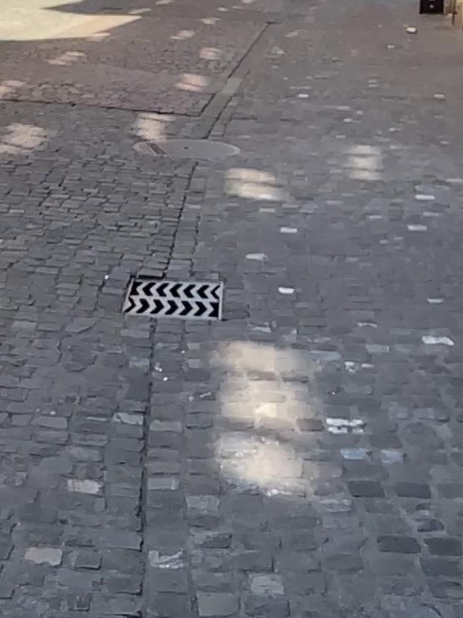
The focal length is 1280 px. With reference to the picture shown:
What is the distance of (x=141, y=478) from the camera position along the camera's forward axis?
334cm

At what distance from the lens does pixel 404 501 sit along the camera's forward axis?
3.27 meters

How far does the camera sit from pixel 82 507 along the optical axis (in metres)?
3.14

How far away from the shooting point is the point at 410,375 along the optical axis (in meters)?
4.20

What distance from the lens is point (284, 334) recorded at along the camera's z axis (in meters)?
4.60
